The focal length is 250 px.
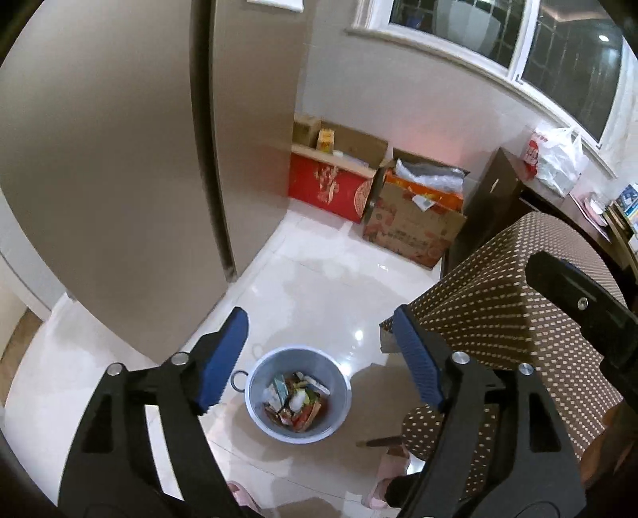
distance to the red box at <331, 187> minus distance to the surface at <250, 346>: 412 mm
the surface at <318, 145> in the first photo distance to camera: 1098 mm
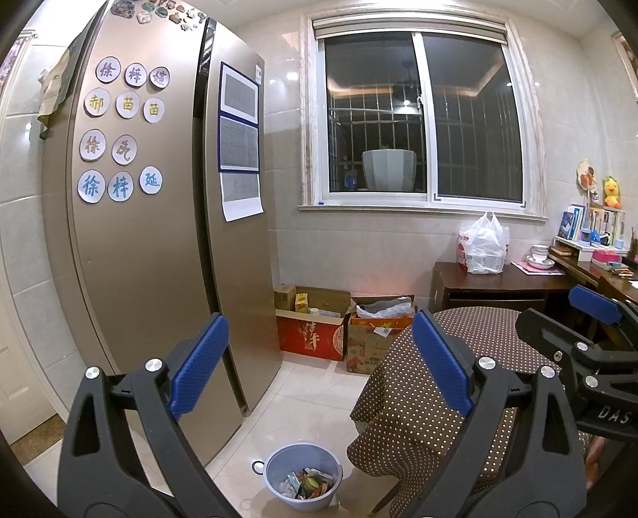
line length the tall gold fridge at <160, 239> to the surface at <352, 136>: 1360 mm
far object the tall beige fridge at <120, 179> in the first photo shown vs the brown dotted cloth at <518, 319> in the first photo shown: the tall beige fridge
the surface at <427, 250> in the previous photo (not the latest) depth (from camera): 1104 mm
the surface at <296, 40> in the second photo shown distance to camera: 1298 mm
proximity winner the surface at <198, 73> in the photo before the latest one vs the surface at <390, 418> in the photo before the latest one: the surface at <198, 73> in the photo before the latest one
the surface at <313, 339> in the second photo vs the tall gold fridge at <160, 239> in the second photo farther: the surface at <313, 339> in the second photo
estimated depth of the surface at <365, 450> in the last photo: 346 mm
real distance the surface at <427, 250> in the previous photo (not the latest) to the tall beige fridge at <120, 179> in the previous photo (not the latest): 1177 mm
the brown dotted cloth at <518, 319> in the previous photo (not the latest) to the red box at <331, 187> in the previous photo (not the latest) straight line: 1102 mm
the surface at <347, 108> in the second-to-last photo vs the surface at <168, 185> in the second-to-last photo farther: the surface at <347, 108> in the second-to-last photo
